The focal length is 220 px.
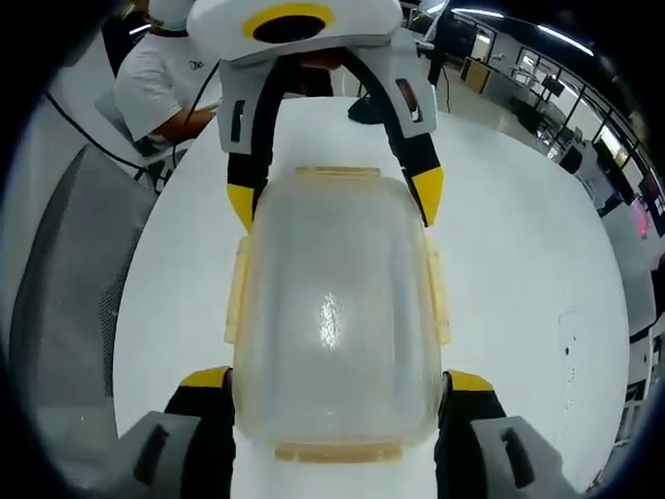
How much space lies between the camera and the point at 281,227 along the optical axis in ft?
0.416

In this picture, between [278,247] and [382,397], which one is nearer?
[382,397]

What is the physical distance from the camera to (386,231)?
12.9 cm

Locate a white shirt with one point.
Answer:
(156, 79)

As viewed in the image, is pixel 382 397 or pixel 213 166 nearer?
pixel 382 397

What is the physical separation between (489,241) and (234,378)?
0.926 feet

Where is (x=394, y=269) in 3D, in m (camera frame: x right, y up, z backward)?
(0.034, -0.002, -0.120)

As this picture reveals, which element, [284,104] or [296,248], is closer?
[296,248]

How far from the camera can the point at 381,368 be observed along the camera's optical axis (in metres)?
0.099

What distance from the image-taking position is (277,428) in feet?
0.279

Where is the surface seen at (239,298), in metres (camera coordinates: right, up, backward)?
(-0.054, -0.019, -0.116)

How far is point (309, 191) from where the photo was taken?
137 mm

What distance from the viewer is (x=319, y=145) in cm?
27.9

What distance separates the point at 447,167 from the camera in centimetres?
26.6

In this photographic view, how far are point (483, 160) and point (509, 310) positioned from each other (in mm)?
266

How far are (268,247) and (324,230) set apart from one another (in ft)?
0.113

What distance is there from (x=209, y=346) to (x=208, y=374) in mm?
100

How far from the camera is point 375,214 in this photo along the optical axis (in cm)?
13.3
